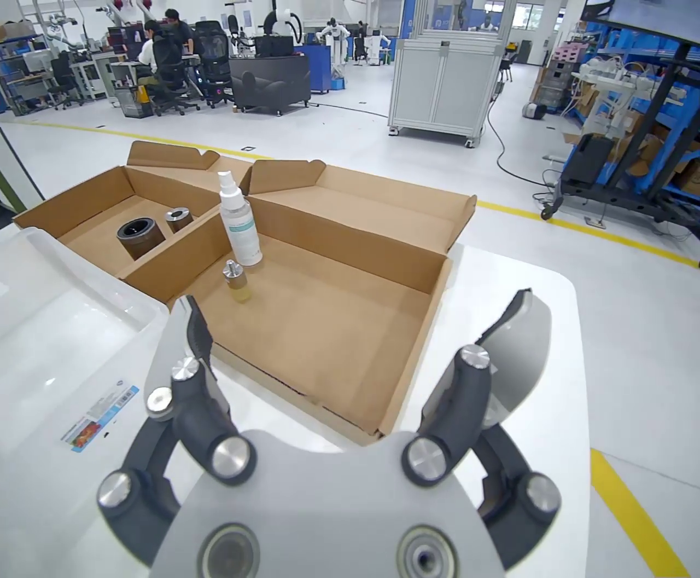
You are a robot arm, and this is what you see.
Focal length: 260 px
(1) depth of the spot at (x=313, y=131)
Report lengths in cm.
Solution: 305.5 cm from the camera.
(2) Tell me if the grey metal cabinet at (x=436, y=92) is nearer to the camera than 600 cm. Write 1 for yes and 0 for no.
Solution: 1
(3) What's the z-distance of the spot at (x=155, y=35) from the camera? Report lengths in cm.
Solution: 325.2 cm from the camera.
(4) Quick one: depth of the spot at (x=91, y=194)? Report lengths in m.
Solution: The spot at (x=91, y=194) sits about 0.488 m away.
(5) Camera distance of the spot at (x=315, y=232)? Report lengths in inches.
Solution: Roughly 15.6 in from the viewpoint.
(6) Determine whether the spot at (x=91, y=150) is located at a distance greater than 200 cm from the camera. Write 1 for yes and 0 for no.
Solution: 1
